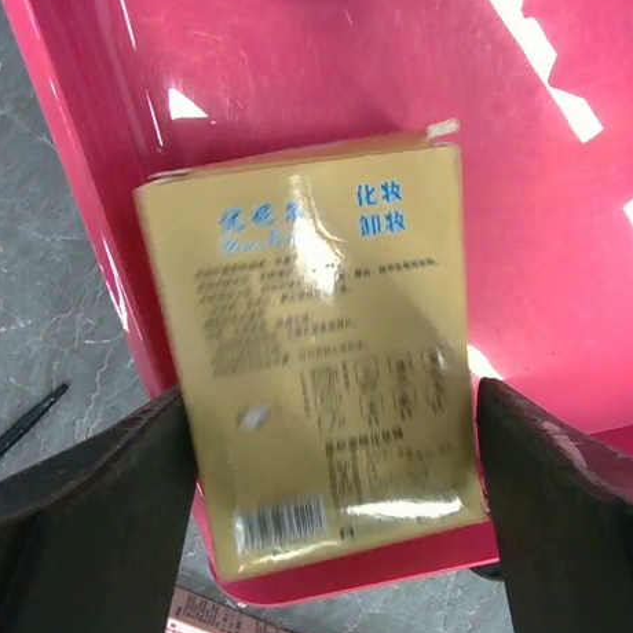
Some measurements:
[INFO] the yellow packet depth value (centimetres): 12.7
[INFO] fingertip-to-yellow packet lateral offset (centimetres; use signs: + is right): -0.4
